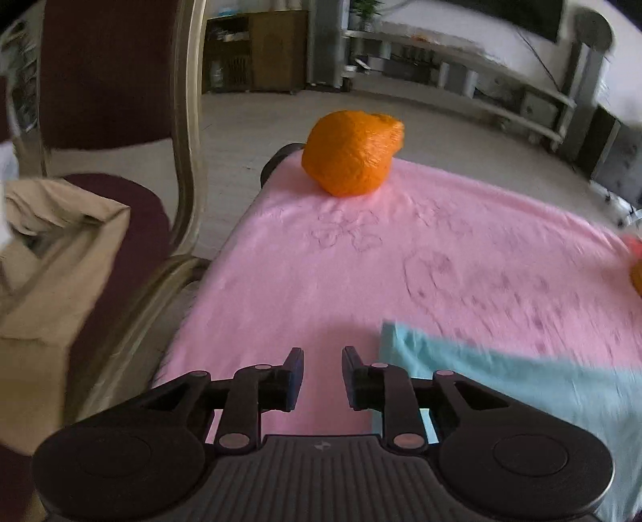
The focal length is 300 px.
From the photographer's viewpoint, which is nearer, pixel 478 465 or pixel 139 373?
pixel 478 465

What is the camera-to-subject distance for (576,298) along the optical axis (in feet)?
0.82

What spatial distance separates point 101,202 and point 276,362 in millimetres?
178

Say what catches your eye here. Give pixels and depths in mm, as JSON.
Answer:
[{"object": "light blue garment", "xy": [521, 385], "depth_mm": 185}, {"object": "pink blanket", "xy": [321, 257], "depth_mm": 259}, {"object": "bumpy orange", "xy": [351, 152], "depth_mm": 260}]

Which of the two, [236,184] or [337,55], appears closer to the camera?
[236,184]

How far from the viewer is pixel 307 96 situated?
1650mm

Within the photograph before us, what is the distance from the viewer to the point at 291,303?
22.7cm

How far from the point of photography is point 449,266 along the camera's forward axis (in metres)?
0.26

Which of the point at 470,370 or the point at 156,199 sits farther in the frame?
the point at 156,199

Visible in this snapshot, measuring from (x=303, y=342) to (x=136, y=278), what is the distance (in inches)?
5.56

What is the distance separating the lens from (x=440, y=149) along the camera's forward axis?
128.1 cm

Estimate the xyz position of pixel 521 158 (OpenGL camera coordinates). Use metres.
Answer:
(1.194, 0.759, -1.395)

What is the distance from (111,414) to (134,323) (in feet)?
0.51

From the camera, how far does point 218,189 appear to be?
3.167 ft

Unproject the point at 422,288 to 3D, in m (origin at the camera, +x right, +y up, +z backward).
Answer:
(0.083, -0.003, -0.244)

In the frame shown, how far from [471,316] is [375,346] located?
0.300 ft

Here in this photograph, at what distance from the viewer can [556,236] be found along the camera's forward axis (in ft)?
1.03

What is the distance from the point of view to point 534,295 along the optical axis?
0.25 metres
